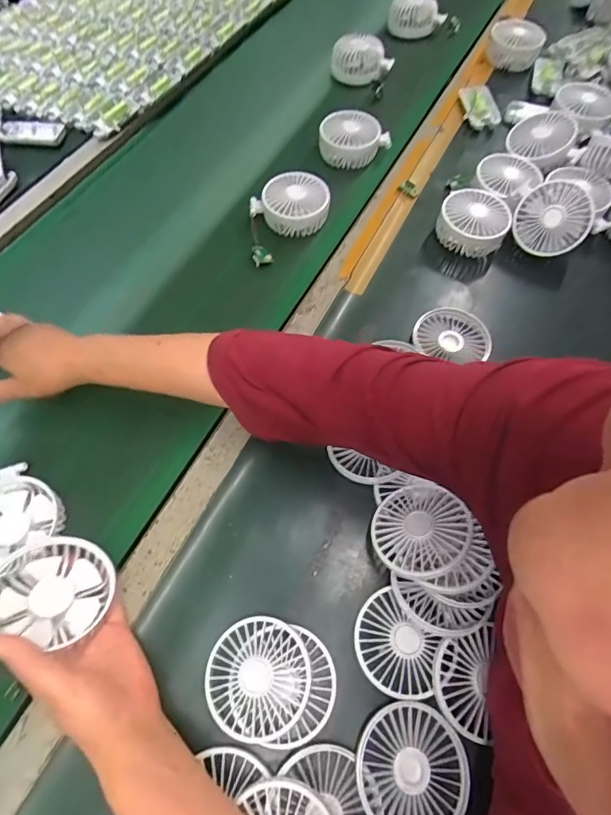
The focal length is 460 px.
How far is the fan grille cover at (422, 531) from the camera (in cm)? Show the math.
Edges: (370, 531), (473, 531)
Actual size ≈ 9.3 cm
Size in the image = 473 - 370 = 103 px
Depth = focal length × actual size / size in the image = 460 × 9.3 / 103 = 41.5 cm
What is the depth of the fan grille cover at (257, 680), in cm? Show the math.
Edges: (257, 616), (257, 745)
Actual size ≈ 10.7 cm
Size in the image = 745 - 616 = 129 px
Depth = focal length × actual size / size in the image = 460 × 10.7 / 129 = 38.2 cm
